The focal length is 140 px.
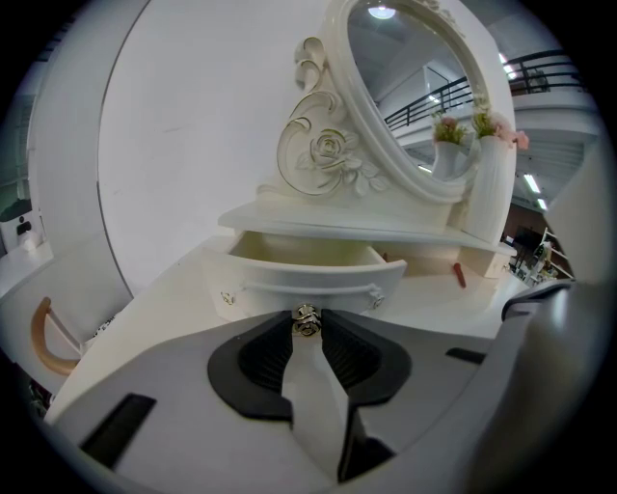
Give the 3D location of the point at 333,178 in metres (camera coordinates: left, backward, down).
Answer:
(-0.044, -0.232, -0.114)

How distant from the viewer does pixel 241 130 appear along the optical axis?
8.17 inches

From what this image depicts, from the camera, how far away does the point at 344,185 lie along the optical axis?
0.242 m

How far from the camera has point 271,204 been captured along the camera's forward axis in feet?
0.768

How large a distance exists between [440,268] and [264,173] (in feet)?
1.367

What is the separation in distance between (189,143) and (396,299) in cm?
45.5

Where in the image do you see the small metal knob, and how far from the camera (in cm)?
(305, 315), 10.2 cm

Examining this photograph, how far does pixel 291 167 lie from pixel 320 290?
201mm

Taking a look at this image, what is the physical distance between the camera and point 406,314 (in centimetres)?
15.0

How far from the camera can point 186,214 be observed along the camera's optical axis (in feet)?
0.864

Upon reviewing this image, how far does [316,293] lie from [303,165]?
0.661 feet

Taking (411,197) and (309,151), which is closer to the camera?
(309,151)

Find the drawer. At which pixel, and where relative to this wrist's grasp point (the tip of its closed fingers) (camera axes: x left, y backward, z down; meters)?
(303, 279), offset (0.011, 0.010, -0.029)

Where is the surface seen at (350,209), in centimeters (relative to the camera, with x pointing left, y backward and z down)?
(-8.0, -25.7, -6.5)

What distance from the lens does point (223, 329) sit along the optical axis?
70 millimetres

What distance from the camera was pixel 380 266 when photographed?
11.0 centimetres

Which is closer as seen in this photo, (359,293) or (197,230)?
(359,293)

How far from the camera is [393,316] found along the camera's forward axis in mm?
147

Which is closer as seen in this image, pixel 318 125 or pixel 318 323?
pixel 318 323
